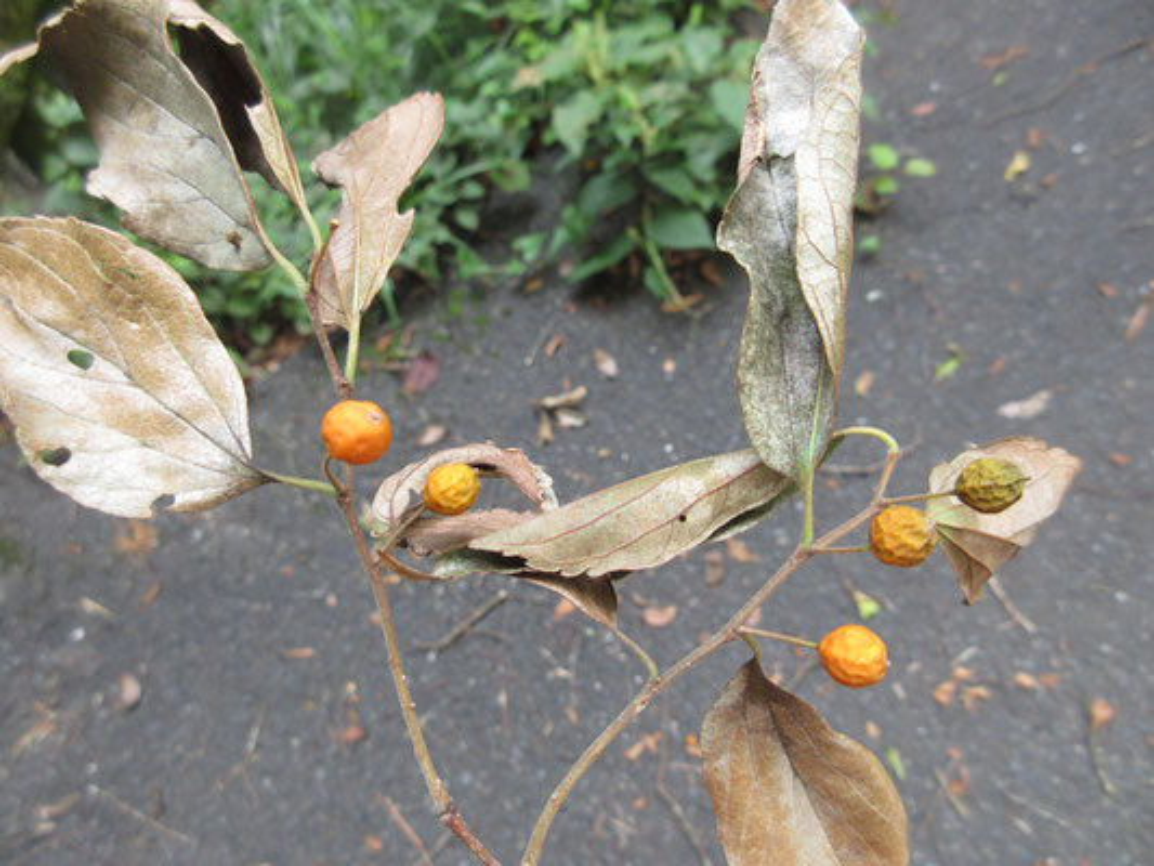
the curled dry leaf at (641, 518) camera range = 12.1 cm
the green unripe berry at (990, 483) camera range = 11.6 cm
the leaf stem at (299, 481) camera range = 13.3 cm
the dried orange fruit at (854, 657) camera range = 12.5 cm
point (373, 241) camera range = 13.0 cm
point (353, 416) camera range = 11.9 cm
